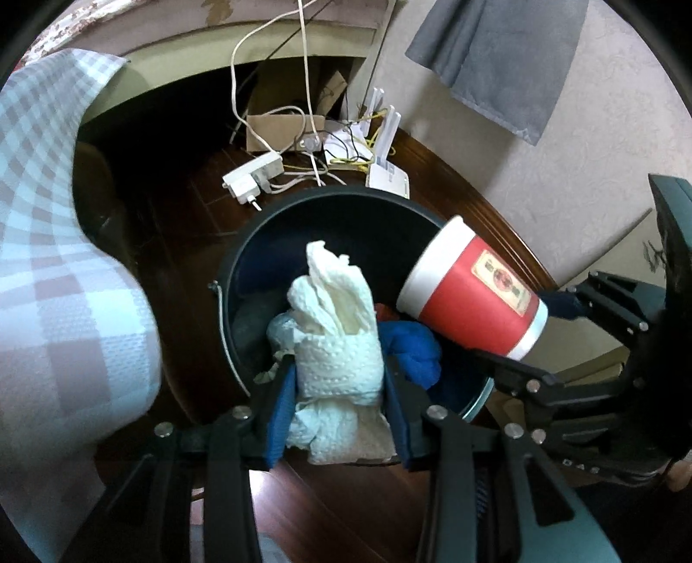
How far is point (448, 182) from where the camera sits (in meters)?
0.62

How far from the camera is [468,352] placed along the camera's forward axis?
0.15 meters

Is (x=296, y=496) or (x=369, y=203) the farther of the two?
(x=296, y=496)

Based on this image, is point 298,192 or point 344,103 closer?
point 298,192

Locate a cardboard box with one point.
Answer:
(281,130)

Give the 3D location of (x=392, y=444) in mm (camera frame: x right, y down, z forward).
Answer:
(23, 63, 99)

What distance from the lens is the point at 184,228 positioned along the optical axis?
46.2cm

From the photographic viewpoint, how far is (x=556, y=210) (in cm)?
42.7

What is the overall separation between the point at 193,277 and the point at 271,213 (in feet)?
0.96

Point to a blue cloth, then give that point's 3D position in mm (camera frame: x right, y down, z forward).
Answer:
(411, 347), at (75, 52, 261)

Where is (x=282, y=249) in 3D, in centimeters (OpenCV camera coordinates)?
(-5.7, -4.8, 26.4)

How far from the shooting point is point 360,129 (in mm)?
682

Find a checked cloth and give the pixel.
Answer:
(52, 282)

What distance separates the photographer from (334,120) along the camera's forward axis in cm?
67.2

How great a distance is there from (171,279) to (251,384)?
14.46 inches

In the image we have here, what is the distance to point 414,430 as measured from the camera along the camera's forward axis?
0.07m

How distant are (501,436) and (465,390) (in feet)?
0.48

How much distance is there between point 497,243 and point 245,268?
63.3cm

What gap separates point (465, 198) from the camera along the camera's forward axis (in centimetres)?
60.9

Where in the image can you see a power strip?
[255,178]
